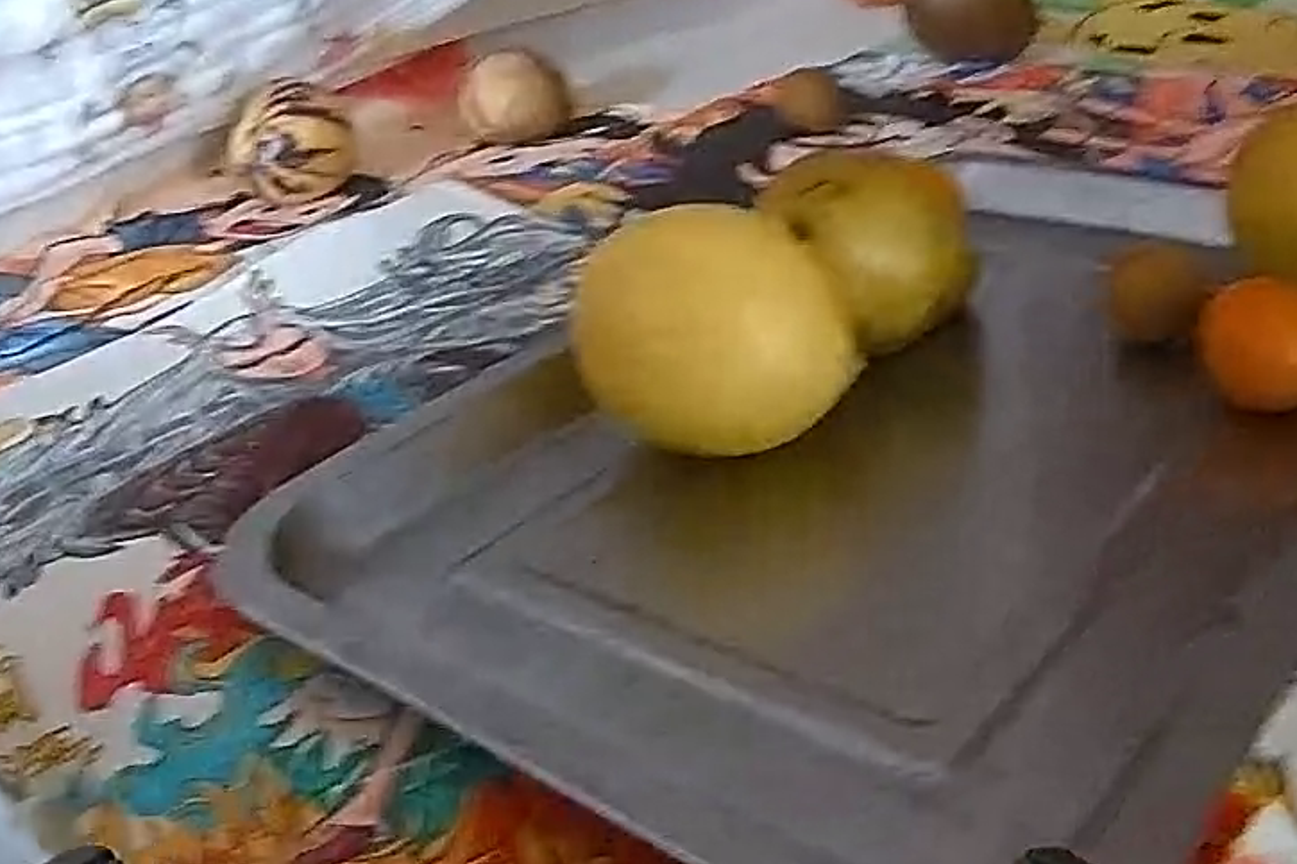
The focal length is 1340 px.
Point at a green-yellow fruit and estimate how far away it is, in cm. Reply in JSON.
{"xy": [886, 245], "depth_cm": 30.4}
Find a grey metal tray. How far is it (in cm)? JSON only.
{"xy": [841, 666], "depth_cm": 23.1}
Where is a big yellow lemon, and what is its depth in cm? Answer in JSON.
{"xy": [711, 330], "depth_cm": 27.5}
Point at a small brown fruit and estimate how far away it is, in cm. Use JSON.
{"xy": [1158, 294], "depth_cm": 30.2}
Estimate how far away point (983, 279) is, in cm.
36.1
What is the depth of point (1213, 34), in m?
0.586
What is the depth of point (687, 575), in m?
0.265
